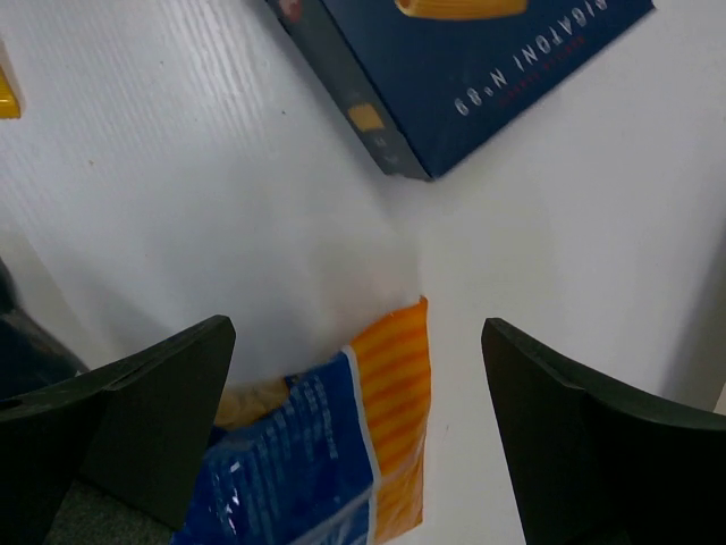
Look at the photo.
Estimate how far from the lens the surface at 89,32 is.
20 centimeters

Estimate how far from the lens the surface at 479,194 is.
29 centimeters

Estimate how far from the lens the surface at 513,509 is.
37 centimeters

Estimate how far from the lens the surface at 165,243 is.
24 centimeters

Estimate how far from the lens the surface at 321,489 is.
22 centimeters

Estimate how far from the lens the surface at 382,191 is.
27 centimeters

